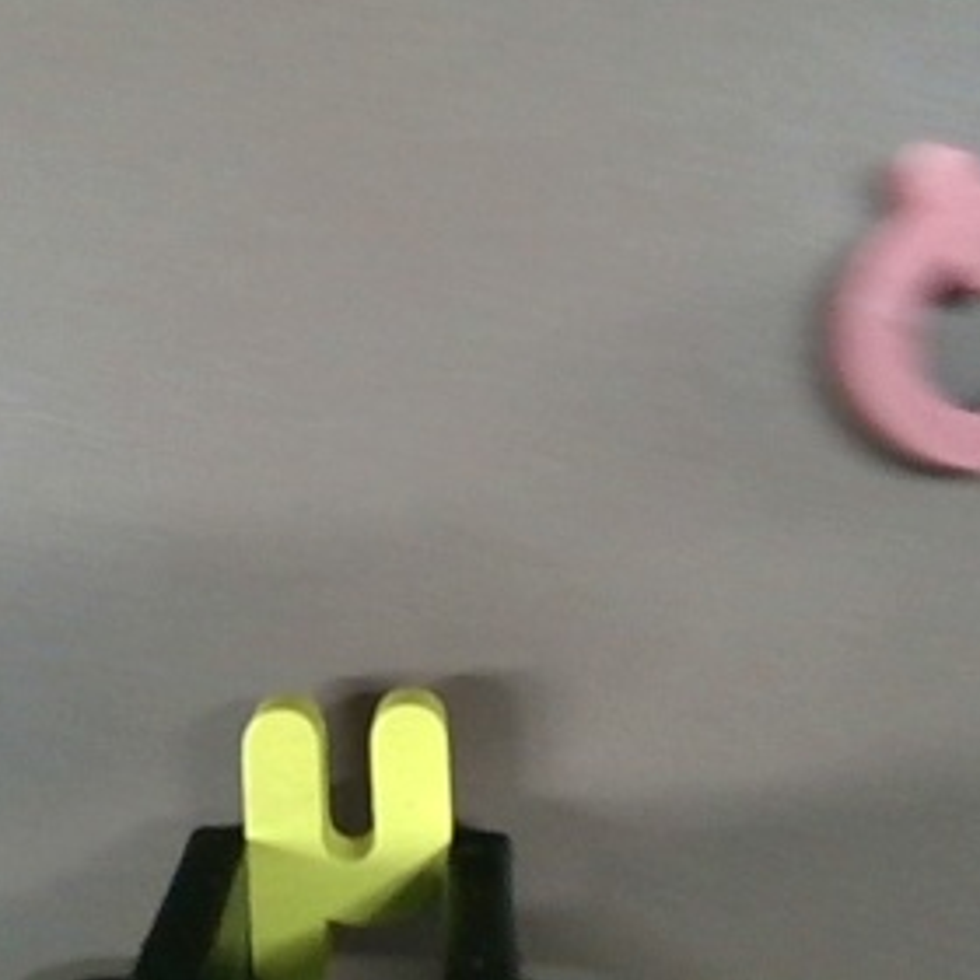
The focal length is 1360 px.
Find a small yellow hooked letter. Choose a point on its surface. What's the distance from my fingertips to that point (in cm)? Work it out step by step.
Where the fingertips would meet: at (345, 951), depth ≈ 16.4 cm
Small yellow hooked letter: at (316, 876), depth ≈ 14.8 cm
Forward = object depth - fingertip depth = 14.8 - 16.4 = -1.6 cm
Right of the fingertips ≈ -0.2 cm
Down from the fingertips ≈ -1.4 cm
Straight-line distance = √(forward² + right² + down²) = √((-1.6)² + (-0.2)² + (-1.4)²) = 2.1 cm
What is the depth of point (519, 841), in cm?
16.8
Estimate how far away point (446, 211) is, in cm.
16.7
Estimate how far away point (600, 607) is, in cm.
16.7
